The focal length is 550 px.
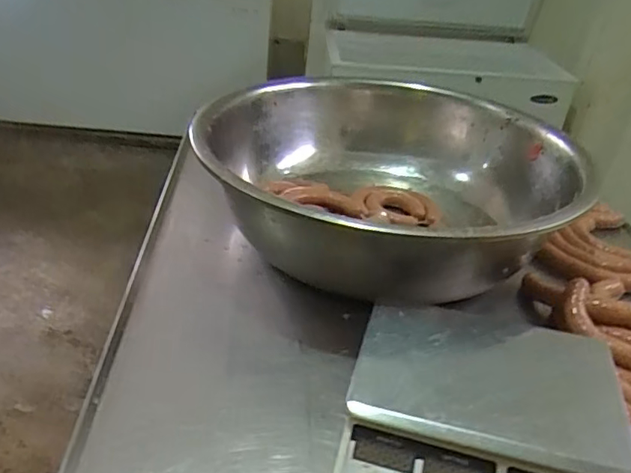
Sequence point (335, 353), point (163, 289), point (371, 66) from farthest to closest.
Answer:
point (371, 66) > point (163, 289) > point (335, 353)

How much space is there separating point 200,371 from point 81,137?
1920 millimetres

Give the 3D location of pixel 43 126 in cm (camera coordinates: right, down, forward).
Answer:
(-122.4, -49.5, 245.8)

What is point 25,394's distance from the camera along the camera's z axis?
1.65 metres

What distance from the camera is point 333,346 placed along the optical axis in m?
0.86

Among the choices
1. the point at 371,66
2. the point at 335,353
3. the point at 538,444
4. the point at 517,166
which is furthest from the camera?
the point at 371,66

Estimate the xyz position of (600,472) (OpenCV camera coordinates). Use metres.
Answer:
(0.307, 0.255, 0.587)

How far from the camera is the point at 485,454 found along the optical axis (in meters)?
0.61

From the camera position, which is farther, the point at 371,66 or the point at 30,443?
the point at 371,66

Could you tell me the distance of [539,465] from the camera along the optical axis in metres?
0.60

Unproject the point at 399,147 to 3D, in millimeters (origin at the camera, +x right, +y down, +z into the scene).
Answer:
(200, -211, 1296)

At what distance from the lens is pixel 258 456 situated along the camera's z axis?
0.69 metres

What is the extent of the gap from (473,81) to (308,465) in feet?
6.20

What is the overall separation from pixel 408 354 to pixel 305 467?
0.633ft

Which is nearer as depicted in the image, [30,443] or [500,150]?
[500,150]

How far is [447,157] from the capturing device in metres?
1.28

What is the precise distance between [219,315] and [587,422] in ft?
1.98

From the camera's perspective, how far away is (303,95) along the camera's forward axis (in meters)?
1.26

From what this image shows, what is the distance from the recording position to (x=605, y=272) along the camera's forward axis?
3.393ft

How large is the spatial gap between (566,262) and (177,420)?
2.541 ft

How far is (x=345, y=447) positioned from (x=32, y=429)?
1.32 m

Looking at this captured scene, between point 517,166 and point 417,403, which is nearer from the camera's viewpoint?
point 417,403

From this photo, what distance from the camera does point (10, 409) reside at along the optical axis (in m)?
1.61
